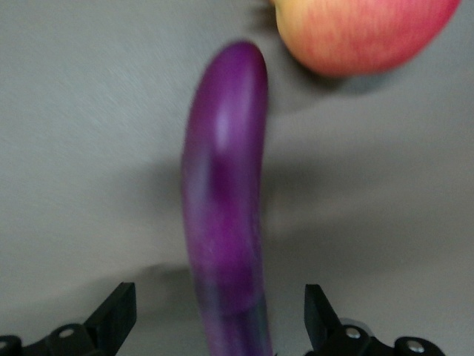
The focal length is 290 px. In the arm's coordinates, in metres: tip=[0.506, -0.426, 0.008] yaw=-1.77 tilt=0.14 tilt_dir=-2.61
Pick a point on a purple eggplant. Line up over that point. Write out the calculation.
Purple eggplant: pixel (221, 167)
Going straight down, the gripper lands at: (221, 289)
Error right in the image ≈ 0.001 m
Error up in the image ≈ 0.075 m
Image right, in the arm's axes = (cos(yaw), sin(yaw)) = (cos(-1.77), sin(-1.77)) = (-0.198, -0.980)
Image up, in the arm's axes = (-sin(yaw), cos(yaw)) = (0.980, -0.198)
Move = error right × image right + error up × image up = 0.001 × (-0.198, -0.980) + 0.075 × (0.980, -0.198) = (0.073, -0.016) m
Target = tip + move = (0.506, -0.426) + (0.073, -0.016) = (0.579, -0.442) m
Length of the move = √(0.073² + (-0.016)²) = 0.075 m
Lined up to begin with (within 0.02 m)? 0.075 ≥ 0.02, so no
